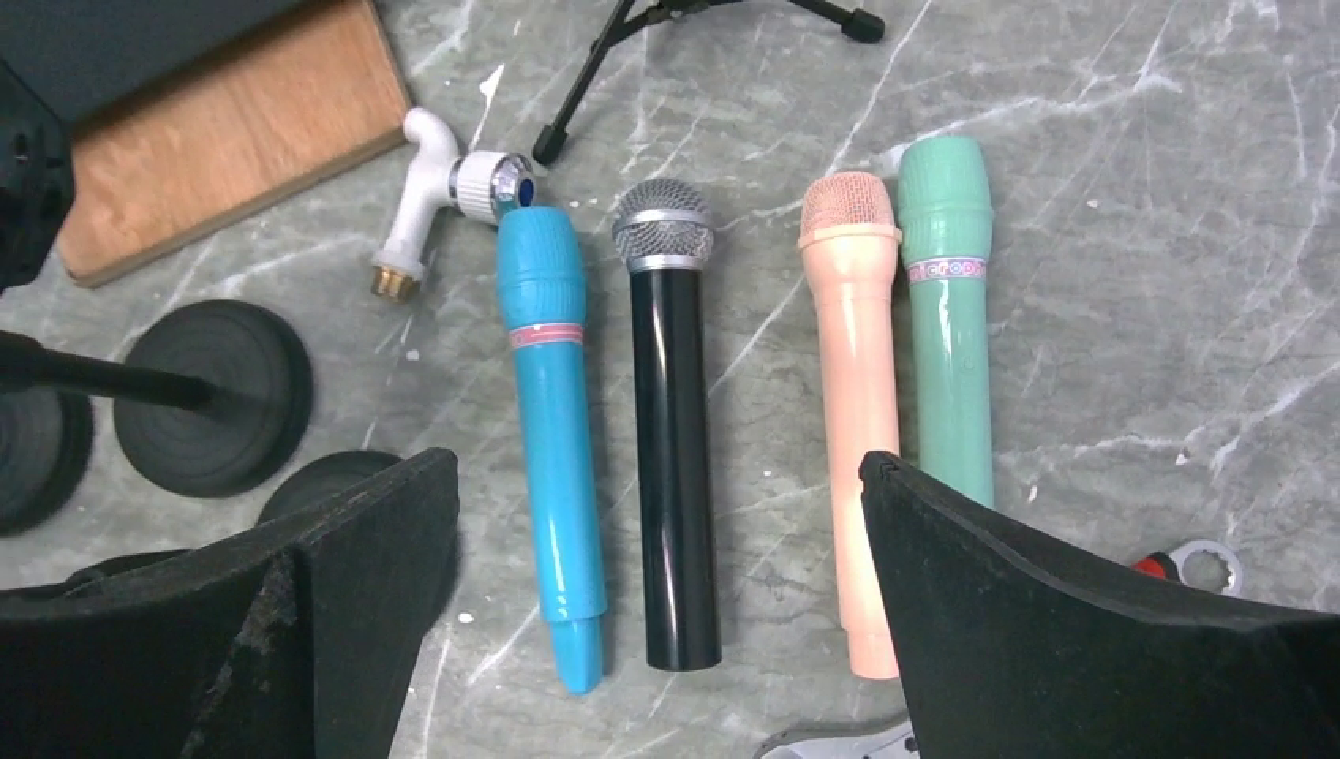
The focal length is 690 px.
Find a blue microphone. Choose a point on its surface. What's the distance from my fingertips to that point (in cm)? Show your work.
Where the fingertips would meet: pixel (655, 462), depth ≈ 14.9 cm
Blue microphone: pixel (542, 280), depth ≈ 33.1 cm
Forward = object depth − fingertip depth = 33.1 − 14.9 = 18.2 cm
Right of the fingertips ≈ -6.2 cm
Down from the fingertips ≈ -6.5 cm
Straight-line distance = √(forward² + right² + down²) = √(18.2² + (-6.2)² + (-6.5)²) = 20.3 cm
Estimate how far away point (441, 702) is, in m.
0.346
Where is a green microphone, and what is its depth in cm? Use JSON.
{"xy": [947, 214], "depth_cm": 31.7}
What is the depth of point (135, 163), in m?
0.396
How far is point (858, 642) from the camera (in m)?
0.310
